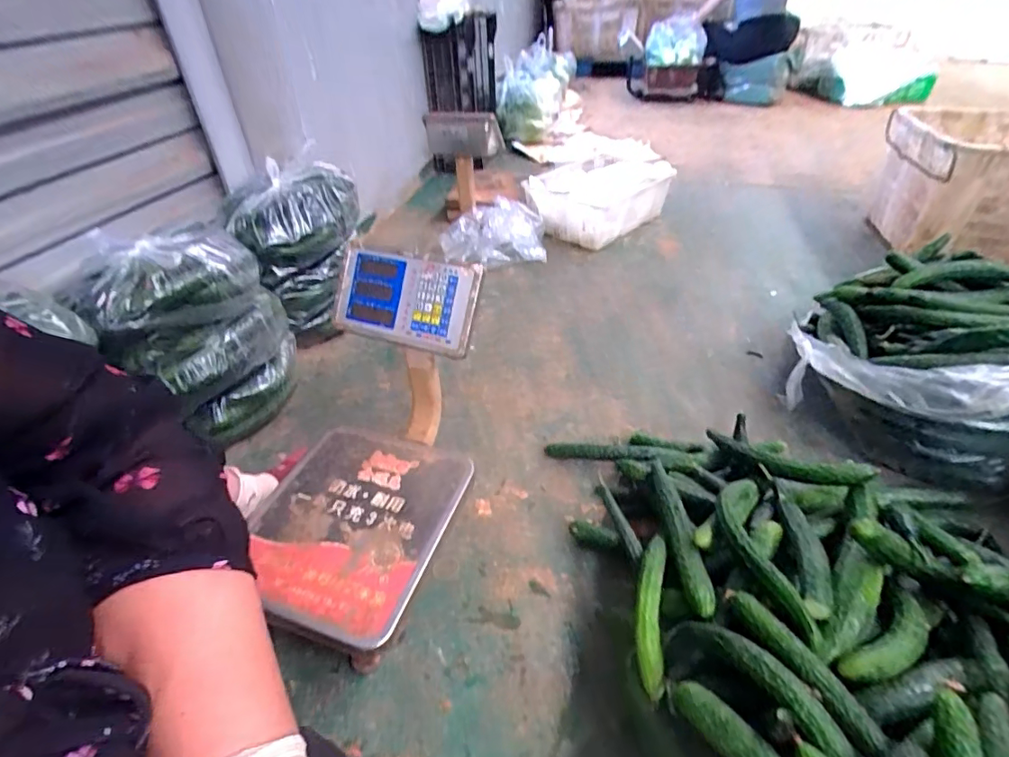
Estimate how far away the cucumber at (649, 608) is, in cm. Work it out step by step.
Opposite edges: (654, 536), (652, 701)
Actual size: about 21.6 cm
Apparent size = sqrt((654 - 652)^2 + (701 - 536)^2) = 165 px
Focal length: about 500 px
Depth = focal length * actual size / apparent size = 500 * 21.6 / 165 = 65.5 cm
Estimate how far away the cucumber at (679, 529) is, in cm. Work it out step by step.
Opposite edges: (656, 460), (708, 619)
Actual size: about 24.0 cm
Apparent size = sqrt((708 - 656)^2 + (619 - 460)^2) = 167 px
Depth = focal length * actual size / apparent size = 500 * 24.0 / 167 = 71.9 cm
